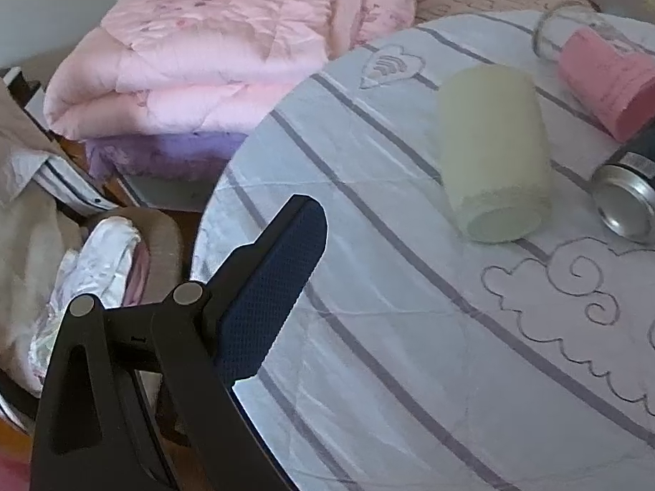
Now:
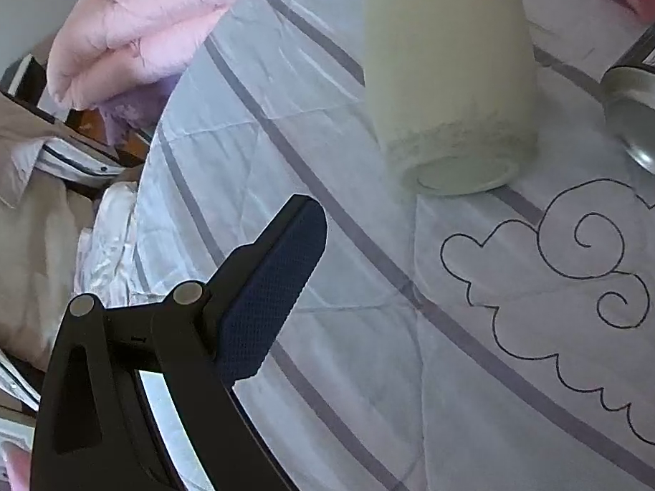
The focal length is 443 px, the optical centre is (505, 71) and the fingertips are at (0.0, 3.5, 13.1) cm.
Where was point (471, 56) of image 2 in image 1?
[519, 151]
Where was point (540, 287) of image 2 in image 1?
[549, 299]
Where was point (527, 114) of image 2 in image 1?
[549, 189]
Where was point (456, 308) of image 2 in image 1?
[493, 312]
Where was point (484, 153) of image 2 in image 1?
[530, 206]
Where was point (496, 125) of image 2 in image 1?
[537, 191]
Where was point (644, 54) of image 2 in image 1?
[619, 158]
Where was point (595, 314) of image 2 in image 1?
[585, 316]
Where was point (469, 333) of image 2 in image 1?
[503, 326]
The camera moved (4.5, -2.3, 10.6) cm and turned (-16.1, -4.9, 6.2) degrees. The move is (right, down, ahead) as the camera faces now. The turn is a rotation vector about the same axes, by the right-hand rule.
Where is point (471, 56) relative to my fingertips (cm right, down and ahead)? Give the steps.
Match in image 1: (519, 151)
Lens distortion: small
Without the rotation = (519, 151) rotated by (16.1, 4.9, -6.2) degrees = (559, 22)
Shift in x = 559 - 471 = 88 px
Pixels from centre = 559 - 505 = 54 px
Depth = (focal length × move right - pixels from centre × move ahead) / shift = (443 × 4.5 - 54 × 10.6) / 88 = (1993.5 - 572.4) / 88 = 1421.1 / 88 = 16.1 cm
Right of the camera = (x - centre x) × depth / focal length = (471 - 505) × 16.1 / 443 = -1.2 cm
Down from the camera = (y - centre y) × depth / focal length = (56 - 71) × 16.1 / 443 = -0.5 cm
Offset = (right, down, depth) - fingertips = (-1.2, -0.5, 16.1) - (0.0, 3.5, 13.1) = (-1.2, -4.0, 3.0) cm
Is that point where the fingertips would close? no
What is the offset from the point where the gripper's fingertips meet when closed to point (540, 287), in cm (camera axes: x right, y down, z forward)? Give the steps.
Match in image 1: (549, 299)
Lens distortion: too large to triangulate
Estimated depth ≈ 15.7 cm
Right of the camera ≈ 1.4 cm
Down from the camera ≈ 8.4 cm
Offset = (right, down, depth) - fingertips = (1.4, 8.4, 15.7) - (0.0, 3.5, 13.1) = (1.4, 4.9, 2.6) cm
Is that point where the fingertips would close? no
